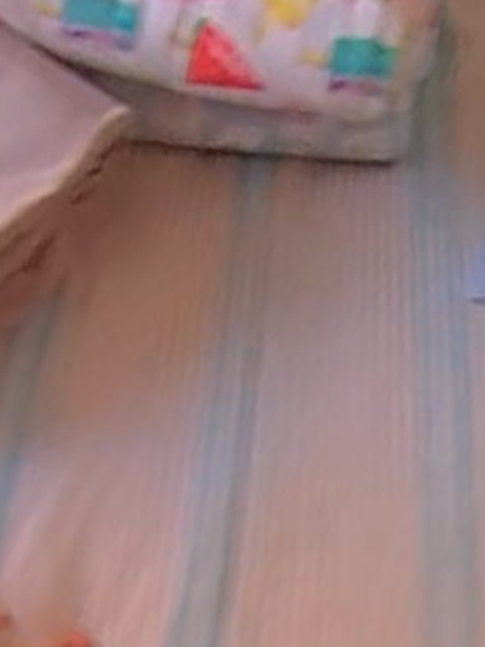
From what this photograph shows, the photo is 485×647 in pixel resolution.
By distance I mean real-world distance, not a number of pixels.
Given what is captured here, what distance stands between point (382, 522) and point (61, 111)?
0.38m

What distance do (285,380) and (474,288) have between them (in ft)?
0.58

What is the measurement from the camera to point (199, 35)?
81.3 centimetres

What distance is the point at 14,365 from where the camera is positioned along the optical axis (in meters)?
0.75

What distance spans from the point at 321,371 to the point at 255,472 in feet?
0.33

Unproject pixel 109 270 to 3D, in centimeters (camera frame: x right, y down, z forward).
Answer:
(-10.5, -4.1, 80.6)

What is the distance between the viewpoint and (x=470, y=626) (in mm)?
630

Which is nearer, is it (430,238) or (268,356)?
(268,356)

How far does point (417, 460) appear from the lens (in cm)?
71.4

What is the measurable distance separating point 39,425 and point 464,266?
360mm

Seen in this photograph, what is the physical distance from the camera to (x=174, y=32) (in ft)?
2.69

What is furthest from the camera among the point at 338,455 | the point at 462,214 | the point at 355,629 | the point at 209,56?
the point at 462,214

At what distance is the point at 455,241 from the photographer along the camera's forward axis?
87.7 centimetres

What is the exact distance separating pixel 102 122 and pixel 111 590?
0.35m

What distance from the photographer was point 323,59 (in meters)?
0.80

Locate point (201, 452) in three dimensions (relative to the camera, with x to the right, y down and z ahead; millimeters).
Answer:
(-28, 91, 713)

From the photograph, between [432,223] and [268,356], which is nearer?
[268,356]

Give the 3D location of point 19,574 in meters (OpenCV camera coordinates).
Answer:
(-0.144, 0.162, 0.634)

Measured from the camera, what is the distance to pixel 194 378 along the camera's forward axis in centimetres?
75.3

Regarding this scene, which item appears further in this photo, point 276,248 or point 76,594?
point 276,248

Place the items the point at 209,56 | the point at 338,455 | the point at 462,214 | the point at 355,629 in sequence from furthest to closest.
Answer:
the point at 462,214 > the point at 209,56 > the point at 338,455 > the point at 355,629

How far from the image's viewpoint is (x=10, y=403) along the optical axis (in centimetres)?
72.5

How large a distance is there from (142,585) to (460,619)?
198mm
